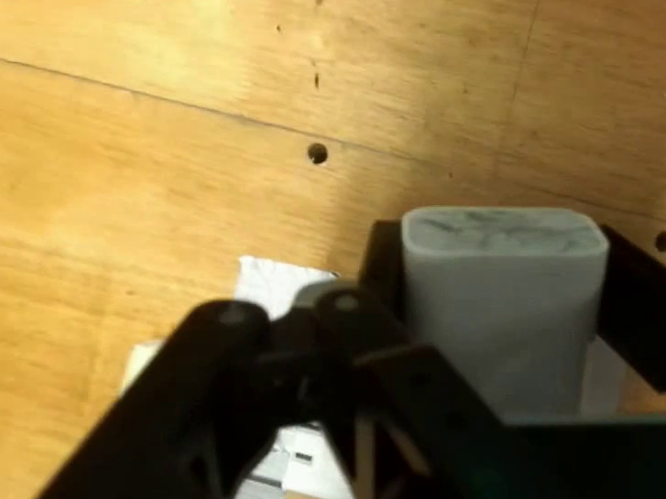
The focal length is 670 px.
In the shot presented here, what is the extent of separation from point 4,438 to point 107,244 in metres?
0.106

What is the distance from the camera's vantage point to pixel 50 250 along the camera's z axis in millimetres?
337

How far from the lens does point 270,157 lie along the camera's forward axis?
318mm

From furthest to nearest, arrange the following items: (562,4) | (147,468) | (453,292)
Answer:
(562,4) → (453,292) → (147,468)

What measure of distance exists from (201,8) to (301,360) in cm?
25.6

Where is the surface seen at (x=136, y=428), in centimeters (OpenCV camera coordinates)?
(-2.6, 2.4, 9.2)

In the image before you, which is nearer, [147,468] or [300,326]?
[147,468]

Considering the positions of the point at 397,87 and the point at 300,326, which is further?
the point at 397,87

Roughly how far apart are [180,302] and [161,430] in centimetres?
23.9

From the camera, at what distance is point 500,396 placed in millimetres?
146

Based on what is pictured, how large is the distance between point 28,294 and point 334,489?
176 millimetres

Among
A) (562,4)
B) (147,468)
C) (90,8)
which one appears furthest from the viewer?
(90,8)

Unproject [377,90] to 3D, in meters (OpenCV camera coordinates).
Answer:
(0.021, -0.074, 0.310)

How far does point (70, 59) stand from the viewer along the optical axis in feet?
1.104

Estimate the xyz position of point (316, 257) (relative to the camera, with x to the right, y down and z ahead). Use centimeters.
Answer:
(-0.7, 0.4, 31.4)

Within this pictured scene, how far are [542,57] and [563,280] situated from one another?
19.2 cm

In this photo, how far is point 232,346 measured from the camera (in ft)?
0.359

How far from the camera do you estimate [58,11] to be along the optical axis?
1.108 ft

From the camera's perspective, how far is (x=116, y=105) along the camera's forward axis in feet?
1.089

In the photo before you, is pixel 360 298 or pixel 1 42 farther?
pixel 1 42

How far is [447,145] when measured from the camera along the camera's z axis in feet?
0.997

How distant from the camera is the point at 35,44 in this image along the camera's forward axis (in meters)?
0.340

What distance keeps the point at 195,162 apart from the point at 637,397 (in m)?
0.228
